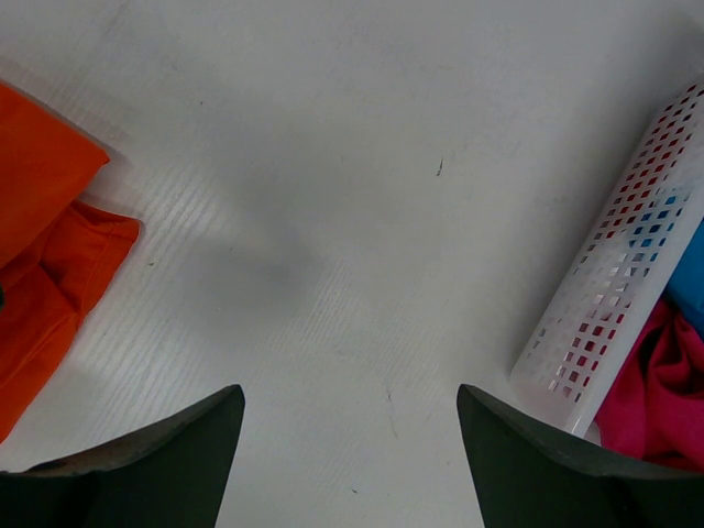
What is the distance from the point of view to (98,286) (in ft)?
0.777

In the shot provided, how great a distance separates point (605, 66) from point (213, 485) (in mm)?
345

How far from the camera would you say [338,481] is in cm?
29.2

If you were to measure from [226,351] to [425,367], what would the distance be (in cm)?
13.4

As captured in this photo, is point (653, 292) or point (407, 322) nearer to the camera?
point (653, 292)

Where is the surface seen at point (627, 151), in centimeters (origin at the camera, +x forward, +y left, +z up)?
(31.3, -20.2, 8.8)

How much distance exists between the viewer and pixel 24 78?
219 mm

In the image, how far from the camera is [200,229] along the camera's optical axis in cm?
25.1

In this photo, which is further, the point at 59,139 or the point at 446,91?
the point at 446,91

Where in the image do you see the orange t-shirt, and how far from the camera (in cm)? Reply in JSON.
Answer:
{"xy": [44, 220], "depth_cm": 21.7}

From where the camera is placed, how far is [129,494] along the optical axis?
0.071 meters

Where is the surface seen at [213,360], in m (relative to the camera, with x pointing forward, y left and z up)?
(0.263, 0.086, -0.055)

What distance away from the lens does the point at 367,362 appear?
0.287 m

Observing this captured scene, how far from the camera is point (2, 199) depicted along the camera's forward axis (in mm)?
211

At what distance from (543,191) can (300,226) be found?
0.173 meters

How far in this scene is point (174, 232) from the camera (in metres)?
0.248

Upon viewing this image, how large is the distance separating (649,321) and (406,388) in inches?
6.33
